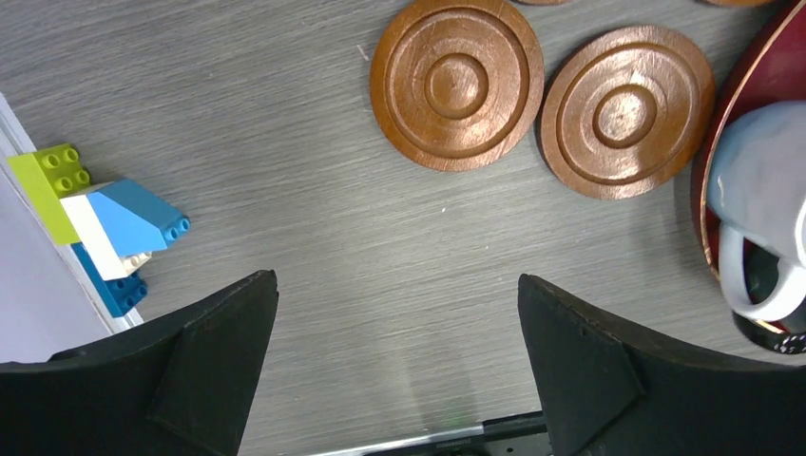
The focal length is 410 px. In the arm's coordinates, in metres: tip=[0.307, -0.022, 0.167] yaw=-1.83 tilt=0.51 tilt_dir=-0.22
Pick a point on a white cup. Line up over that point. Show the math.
White cup: at (757, 180)
Going straight down, the gripper lands at: (404, 178)
Error right in the image ≈ 0.198 m
Error up in the image ≈ 0.015 m
Image right, in the arm's axes = (cos(yaw), sin(yaw)) = (cos(-1.83), sin(-1.83)) = (-0.256, -0.967)
Image up, in the arm's axes = (-sin(yaw), cos(yaw)) = (0.967, -0.256)
Move = error right × image right + error up × image up = 0.198 × (-0.256, -0.967) + 0.015 × (0.967, -0.256) = (-0.036, -0.195) m
New position = tip + move = (0.307, -0.022) + (-0.036, -0.195) = (0.271, -0.217) m
Distance to move = √((-0.036)² + (-0.195)²) = 0.198 m
Already lined up (within 0.02 m)? 0.198 ≥ 0.02, so no
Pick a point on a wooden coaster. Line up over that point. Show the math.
Wooden coaster: at (457, 62)
Going straight down, the gripper lands at: (404, 178)
Error right in the image ≈ 0.034 m
Error up in the image ≈ 0.077 m
Image right, in the arm's axes = (cos(yaw), sin(yaw)) = (cos(-1.83), sin(-1.83)) = (-0.256, -0.967)
Image up, in the arm's axes = (-sin(yaw), cos(yaw)) = (0.967, -0.256)
Move = error right × image right + error up × image up = 0.034 × (-0.256, -0.967) + 0.077 × (0.967, -0.256) = (0.066, -0.053) m
New position = tip + move = (0.307, -0.022) + (0.066, -0.053) = (0.373, -0.075) m
Distance to move = √(0.066² + (-0.053)²) = 0.085 m
Already lined up (within 0.02 m)? 0.085 ≥ 0.02, so no
